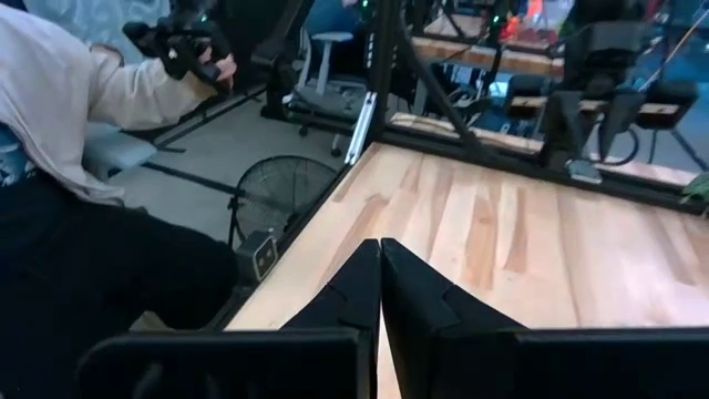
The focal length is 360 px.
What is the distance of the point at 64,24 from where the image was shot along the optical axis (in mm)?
1710

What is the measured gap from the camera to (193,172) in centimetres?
217.2

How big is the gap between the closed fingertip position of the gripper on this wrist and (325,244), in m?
0.408

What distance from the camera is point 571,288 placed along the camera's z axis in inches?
18.58

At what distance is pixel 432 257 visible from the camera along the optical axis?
0.502 m

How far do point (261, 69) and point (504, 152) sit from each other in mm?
545

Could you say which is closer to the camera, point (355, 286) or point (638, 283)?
point (355, 286)

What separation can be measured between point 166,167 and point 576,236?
220.8 cm

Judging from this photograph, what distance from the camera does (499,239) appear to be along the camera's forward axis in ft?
1.781

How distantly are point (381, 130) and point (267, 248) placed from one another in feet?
1.394

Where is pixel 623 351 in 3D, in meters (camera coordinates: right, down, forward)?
(0.026, 0.015, 0.035)

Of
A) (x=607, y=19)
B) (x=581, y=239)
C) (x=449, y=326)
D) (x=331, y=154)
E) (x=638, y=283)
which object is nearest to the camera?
(x=449, y=326)

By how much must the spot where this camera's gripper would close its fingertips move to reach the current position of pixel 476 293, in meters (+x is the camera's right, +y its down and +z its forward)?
(0.147, 0.105, 0.347)

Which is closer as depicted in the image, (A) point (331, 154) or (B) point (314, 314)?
(B) point (314, 314)

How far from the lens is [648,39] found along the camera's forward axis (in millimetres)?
403

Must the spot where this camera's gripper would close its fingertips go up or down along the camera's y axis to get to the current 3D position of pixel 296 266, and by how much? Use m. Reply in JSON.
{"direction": "down", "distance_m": 0.074}

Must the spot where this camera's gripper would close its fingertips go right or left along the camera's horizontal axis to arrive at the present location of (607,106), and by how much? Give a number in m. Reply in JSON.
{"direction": "right", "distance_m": 0.290}

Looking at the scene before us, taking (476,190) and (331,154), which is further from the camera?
(331,154)

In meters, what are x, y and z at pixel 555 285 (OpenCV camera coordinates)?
(0.269, 0.118, 0.474)

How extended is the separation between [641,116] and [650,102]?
21 millimetres

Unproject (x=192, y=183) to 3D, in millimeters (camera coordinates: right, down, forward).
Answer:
(-921, -72, 2067)

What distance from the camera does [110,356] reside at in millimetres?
33

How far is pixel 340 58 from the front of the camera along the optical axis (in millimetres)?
2174

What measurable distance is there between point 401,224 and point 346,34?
1.754 meters

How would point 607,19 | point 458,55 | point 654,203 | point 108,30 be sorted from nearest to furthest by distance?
1. point 607,19
2. point 654,203
3. point 458,55
4. point 108,30

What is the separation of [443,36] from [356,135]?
4.215ft

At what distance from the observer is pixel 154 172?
2.136m
